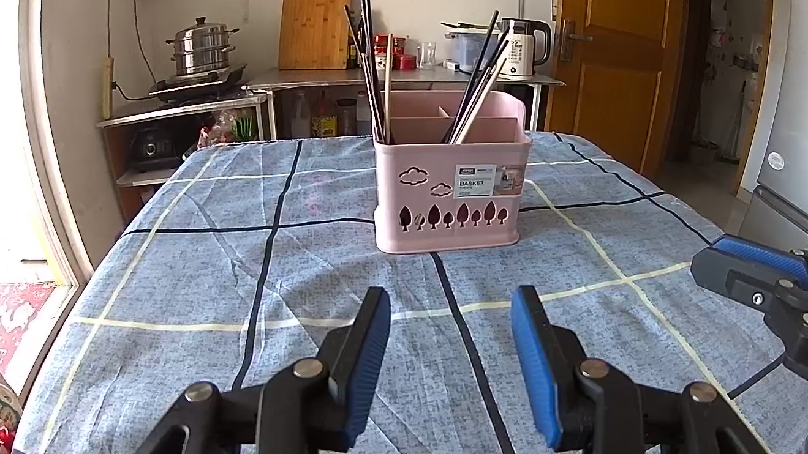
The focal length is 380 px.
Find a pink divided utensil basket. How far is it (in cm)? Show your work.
Position in the image: (445, 196)
Endpoints: (376, 171), (524, 172)
Apparent span = √((524 - 376)² + (172 - 171)²) = 148 px
Real span ≈ 13.8 cm
Distance from the camera = focal length · real span / apparent span = 380 · 13.8 / 148 = 35.4 cm
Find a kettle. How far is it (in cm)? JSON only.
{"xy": [520, 64], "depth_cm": 133.2}
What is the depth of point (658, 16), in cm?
148.0
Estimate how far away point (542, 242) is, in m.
0.380
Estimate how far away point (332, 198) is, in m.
0.441
